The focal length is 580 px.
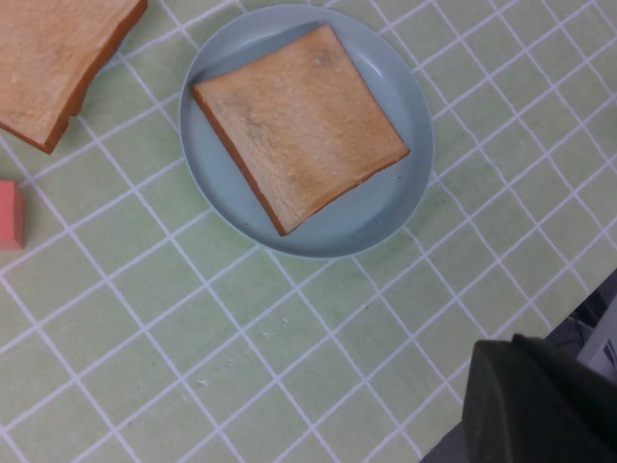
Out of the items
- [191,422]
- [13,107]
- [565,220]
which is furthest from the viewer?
[565,220]

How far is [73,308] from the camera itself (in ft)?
1.15

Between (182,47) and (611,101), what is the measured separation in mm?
366

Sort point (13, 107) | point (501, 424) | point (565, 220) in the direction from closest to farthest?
point (501, 424)
point (13, 107)
point (565, 220)

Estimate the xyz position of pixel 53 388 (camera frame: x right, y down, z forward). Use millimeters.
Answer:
(-150, 93, 336)

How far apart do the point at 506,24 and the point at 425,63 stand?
0.09 m

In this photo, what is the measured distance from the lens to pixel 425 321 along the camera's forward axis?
1.380ft

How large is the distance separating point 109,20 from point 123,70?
0.180 ft

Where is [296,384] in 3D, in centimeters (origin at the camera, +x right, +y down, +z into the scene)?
(-0.8, 10.1, 38.1)

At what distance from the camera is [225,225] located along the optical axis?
0.39 metres

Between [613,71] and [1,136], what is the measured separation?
49.4 cm

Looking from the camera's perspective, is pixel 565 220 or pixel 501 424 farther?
pixel 565 220

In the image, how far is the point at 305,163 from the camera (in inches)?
15.65

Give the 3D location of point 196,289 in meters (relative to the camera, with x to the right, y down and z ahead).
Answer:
(-0.073, 0.037, 0.374)

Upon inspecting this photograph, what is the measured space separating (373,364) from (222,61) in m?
0.24

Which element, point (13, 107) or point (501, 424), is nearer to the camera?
point (501, 424)

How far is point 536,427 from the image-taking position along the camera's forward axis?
0.09 meters

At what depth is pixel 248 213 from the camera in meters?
0.39

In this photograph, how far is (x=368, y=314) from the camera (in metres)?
0.41

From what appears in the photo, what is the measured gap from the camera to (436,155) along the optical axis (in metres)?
0.45

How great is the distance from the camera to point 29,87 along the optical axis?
318mm

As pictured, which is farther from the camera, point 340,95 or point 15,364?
point 340,95

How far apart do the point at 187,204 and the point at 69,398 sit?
0.458 ft
